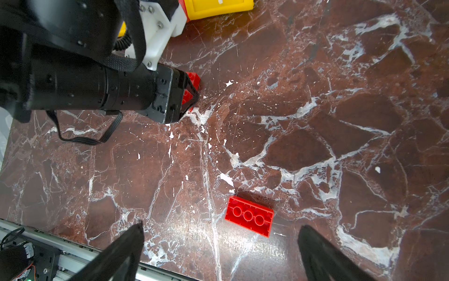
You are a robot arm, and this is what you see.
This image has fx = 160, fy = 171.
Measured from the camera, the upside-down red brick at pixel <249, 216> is 225 mm away.
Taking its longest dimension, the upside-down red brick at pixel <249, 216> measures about 65 mm.
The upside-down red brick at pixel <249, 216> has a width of 35 mm.
